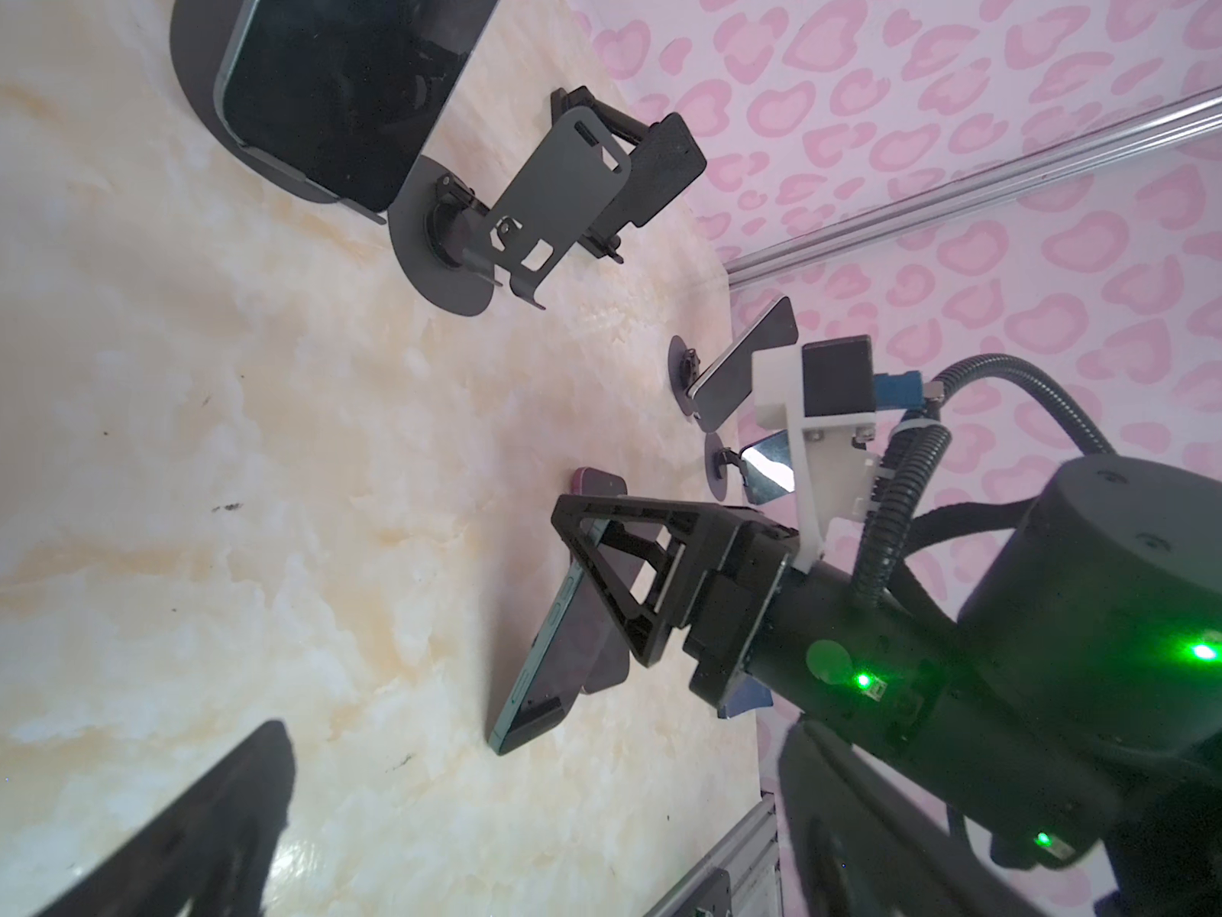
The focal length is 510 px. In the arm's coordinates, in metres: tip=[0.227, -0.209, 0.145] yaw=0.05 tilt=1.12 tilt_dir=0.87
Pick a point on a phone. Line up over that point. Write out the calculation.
Phone: pixel (338, 74)
Where the gripper would land: (193, 688)
Error right in the image ≈ -0.007 m (as if seen from straight overhead; perspective puts the point's pixel right of the landing spot)
Error up in the image ≈ 0.191 m
Image right, in the arm's axes = (cos(yaw), sin(yaw)) = (cos(0.05), sin(0.05)) = (0.999, 0.050)
Image up, in the arm's axes = (-sin(yaw), cos(yaw)) = (-0.050, 0.999)
Move = error right × image right + error up × image up = -0.007 × (0.999, 0.050) + 0.191 × (-0.050, 0.999) = (-0.017, 0.190) m
Goal = tip + move = (0.227, -0.209) + (-0.017, 0.190) = (0.210, -0.019) m
Distance to move = √((-0.017)² + 0.190²) = 0.191 m
Lined up before the move (within 0.02 m)? 0.191 ≥ 0.02, so no
